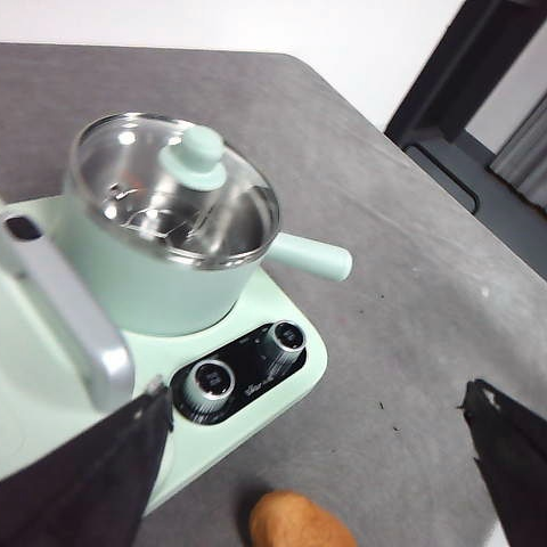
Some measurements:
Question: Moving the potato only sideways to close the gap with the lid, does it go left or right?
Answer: left

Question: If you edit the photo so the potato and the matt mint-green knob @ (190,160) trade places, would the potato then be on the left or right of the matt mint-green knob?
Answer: left

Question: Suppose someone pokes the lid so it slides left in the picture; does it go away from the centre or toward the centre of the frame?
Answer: away from the centre

